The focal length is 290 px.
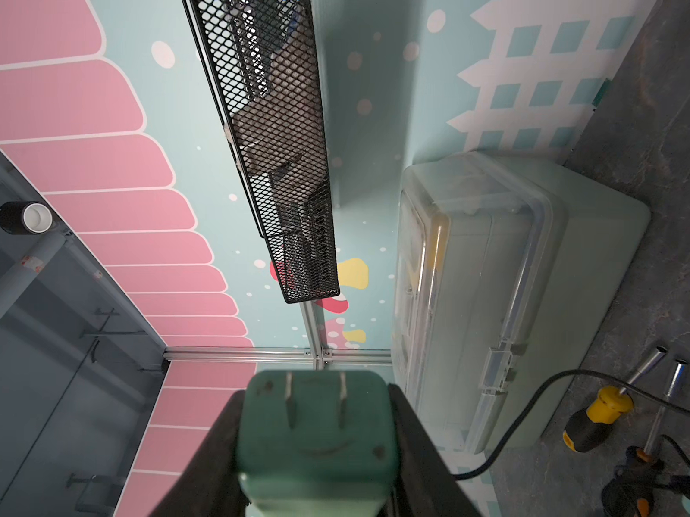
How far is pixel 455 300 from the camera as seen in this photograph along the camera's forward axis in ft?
1.265

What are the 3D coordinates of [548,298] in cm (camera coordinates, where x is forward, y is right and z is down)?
(35.4, 22.5, 4.1)

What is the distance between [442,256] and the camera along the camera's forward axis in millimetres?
354

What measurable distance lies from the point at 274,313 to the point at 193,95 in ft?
1.823

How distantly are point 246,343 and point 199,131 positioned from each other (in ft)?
2.238

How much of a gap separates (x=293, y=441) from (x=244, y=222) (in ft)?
1.823

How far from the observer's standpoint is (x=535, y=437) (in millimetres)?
509

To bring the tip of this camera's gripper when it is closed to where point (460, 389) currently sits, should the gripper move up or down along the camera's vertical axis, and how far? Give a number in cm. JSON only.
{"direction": "down", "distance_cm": 13.8}

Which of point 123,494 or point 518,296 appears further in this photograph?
point 123,494

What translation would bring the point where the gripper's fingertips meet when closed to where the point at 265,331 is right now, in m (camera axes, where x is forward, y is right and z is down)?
(0.789, -0.241, 0.164)

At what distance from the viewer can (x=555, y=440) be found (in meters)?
0.486

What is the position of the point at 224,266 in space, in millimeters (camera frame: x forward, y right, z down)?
(677, -295, 18)

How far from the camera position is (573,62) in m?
0.394

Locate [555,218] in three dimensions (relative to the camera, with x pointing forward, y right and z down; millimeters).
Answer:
(307, 203, -37)

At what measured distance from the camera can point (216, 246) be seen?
0.627m

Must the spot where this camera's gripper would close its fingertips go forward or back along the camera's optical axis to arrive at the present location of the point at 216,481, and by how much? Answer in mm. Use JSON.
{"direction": "back", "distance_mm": 35}

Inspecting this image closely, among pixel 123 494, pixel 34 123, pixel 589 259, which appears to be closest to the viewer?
pixel 589 259

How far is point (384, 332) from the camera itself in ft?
2.870

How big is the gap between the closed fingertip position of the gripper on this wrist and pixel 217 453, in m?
0.036

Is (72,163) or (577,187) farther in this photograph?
(72,163)

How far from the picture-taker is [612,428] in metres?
0.385

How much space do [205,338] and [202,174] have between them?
61.3 cm

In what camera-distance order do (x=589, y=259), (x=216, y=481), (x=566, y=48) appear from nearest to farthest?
(x=216, y=481) < (x=589, y=259) < (x=566, y=48)

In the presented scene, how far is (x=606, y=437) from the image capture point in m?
0.386

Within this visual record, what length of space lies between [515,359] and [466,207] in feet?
0.642

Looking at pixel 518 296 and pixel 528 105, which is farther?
pixel 528 105

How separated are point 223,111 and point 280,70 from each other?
5.7 centimetres
